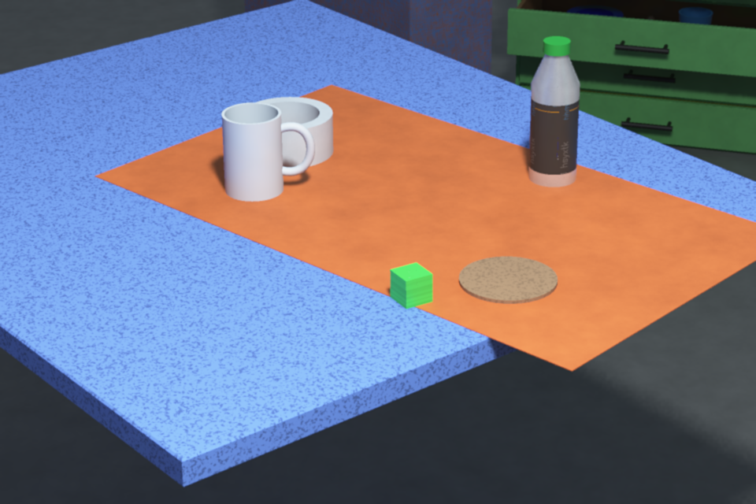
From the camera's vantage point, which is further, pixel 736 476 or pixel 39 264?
pixel 736 476

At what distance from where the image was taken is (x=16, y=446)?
9.556ft

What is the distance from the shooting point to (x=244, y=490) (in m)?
2.796

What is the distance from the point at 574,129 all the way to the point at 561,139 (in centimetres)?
2.0

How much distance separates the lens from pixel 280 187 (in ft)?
7.047

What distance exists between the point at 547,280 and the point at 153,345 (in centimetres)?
40.5

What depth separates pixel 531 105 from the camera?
214.0cm

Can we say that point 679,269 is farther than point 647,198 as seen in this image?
No

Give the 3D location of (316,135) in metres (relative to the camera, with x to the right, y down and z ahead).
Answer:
(-0.070, -0.134, 2.212)

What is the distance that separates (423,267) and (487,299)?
0.072m

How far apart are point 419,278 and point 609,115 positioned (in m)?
2.133

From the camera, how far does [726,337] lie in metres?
3.206

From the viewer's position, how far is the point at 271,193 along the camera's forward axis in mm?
2137

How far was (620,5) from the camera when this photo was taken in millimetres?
4013

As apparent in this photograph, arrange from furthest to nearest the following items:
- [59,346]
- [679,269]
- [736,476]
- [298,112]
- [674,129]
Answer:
[674,129] > [736,476] > [298,112] > [679,269] > [59,346]

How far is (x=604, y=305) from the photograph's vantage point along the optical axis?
6.227ft

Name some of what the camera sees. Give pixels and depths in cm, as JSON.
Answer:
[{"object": "cube", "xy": [411, 285], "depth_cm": 188.7}, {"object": "bottle", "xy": [554, 116], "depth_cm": 212.4}]

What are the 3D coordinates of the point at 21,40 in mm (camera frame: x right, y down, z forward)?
(-852, -506, 4581)
